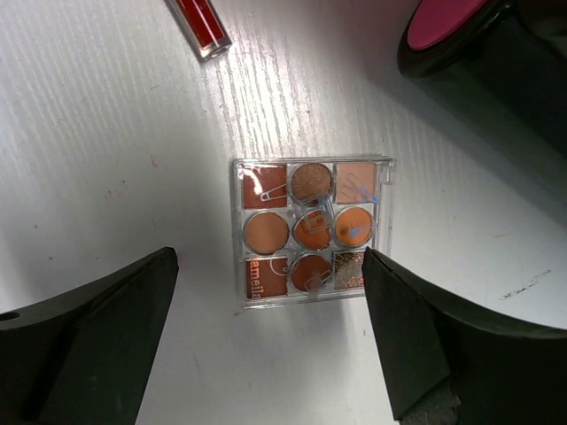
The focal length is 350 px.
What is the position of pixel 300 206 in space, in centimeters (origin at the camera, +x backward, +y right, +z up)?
(-15.6, 0.8, 0.5)

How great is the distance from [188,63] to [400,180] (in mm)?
107

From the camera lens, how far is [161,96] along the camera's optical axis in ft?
0.444

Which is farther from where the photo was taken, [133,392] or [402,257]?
[402,257]

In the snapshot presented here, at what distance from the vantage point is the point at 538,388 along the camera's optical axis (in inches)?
2.08

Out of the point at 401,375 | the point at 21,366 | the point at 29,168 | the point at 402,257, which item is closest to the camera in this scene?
the point at 21,366

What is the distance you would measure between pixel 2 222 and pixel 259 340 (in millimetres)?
120

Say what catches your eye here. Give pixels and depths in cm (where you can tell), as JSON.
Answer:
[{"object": "clear square eyeshadow palette", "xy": [310, 232]}, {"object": "white table", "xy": [106, 133], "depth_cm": 13.4}, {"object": "short red stick", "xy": [199, 22], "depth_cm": 12.5}]

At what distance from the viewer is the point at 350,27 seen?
14.4 cm

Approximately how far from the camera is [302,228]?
0.159m

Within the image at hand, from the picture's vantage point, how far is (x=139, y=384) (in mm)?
112

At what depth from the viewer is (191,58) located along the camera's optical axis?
13.4 cm

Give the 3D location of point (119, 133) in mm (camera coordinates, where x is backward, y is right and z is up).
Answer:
(-135, -65, 33)

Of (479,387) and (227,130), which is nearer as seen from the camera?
(479,387)

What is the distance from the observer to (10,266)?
13.8 cm

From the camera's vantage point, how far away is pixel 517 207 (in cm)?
18.4

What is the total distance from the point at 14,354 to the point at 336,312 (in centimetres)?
13.9

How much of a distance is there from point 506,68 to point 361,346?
0.143 m
